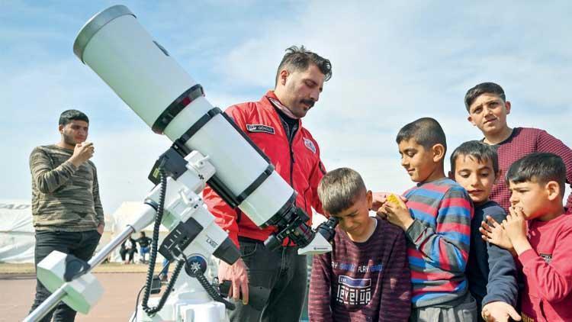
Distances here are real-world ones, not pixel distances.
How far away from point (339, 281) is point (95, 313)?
5238mm

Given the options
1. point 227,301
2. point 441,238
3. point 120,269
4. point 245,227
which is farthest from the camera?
point 120,269

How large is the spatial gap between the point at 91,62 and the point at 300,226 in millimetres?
1044

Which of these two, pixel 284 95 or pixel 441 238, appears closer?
pixel 441 238

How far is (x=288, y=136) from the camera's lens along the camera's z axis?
2.86 meters

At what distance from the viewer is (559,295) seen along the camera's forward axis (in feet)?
6.18

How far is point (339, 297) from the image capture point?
7.42 feet

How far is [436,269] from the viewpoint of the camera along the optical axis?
2109mm

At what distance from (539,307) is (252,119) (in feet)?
5.62

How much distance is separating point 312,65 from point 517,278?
160cm

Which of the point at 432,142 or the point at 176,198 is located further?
the point at 432,142

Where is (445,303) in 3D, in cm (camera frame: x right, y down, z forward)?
(71, 63, 207)

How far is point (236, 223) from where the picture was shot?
2.47 metres

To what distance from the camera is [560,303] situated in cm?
201

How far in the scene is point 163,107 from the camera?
181cm

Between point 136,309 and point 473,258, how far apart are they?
1564mm

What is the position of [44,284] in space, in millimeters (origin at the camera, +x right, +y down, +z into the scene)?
(-763, 392, 1478)

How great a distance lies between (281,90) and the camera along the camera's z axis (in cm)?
294

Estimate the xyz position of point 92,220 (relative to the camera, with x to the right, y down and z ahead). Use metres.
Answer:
(-1.62, 0.50, 3.91)

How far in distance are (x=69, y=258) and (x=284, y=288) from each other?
1.61 meters

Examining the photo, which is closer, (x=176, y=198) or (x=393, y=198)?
(x=176, y=198)

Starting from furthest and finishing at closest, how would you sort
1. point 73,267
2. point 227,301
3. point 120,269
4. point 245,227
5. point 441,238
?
point 120,269 → point 245,227 → point 441,238 → point 227,301 → point 73,267

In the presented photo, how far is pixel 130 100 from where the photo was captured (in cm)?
184
